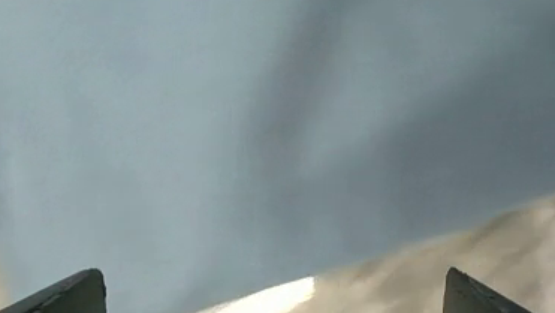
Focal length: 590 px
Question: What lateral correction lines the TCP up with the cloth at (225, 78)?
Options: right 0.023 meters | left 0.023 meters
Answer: left 0.023 meters

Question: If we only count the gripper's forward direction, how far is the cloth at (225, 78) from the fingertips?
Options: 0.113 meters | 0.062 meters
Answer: 0.113 meters

